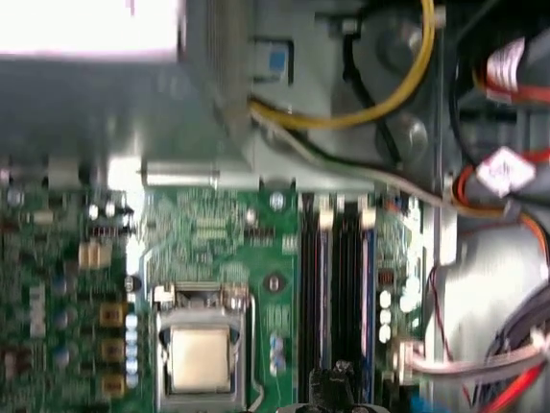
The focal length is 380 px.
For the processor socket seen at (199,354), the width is 0.030 metres.
